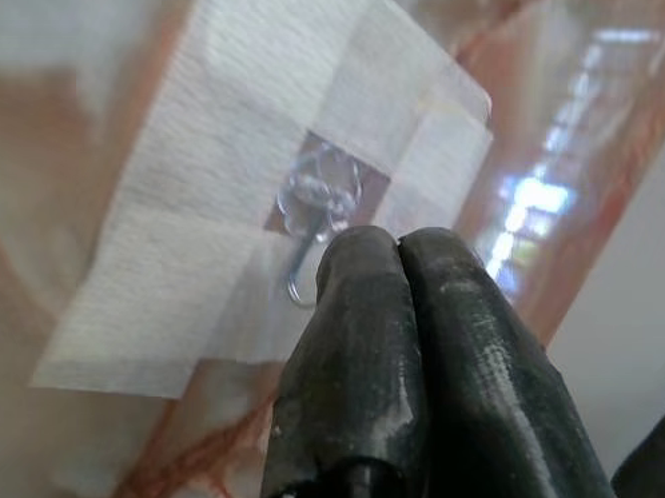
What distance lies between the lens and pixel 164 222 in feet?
0.35

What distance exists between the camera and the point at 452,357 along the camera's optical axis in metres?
0.06

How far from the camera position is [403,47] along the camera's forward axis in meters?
0.13

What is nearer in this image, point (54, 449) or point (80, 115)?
point (80, 115)

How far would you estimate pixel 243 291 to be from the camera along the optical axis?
130mm

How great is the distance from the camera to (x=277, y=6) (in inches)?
4.13

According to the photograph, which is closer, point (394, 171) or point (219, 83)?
point (219, 83)

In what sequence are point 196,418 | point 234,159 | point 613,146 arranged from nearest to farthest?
point 234,159 → point 196,418 → point 613,146

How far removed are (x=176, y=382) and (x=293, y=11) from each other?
8.8 cm

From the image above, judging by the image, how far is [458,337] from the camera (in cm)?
6.2

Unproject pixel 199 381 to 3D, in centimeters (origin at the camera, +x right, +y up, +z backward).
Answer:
(-3.3, -3.3, -13.3)

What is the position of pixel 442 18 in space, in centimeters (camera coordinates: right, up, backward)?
(2.9, 6.1, -13.9)

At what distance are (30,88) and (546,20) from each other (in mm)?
156

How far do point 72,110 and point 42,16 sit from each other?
0.049 feet

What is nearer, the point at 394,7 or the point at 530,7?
the point at 394,7

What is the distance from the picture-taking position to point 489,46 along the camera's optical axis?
0.518ft

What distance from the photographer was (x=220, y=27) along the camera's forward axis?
0.10 meters

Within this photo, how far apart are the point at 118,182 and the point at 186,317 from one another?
36mm

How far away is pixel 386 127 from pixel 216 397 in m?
0.08

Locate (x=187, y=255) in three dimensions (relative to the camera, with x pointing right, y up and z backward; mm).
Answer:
(-31, -1, -115)

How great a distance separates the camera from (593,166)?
0.24 meters

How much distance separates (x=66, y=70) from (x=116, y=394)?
7.0 centimetres

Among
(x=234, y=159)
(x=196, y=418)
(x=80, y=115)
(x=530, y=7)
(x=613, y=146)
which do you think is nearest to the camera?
(x=80, y=115)
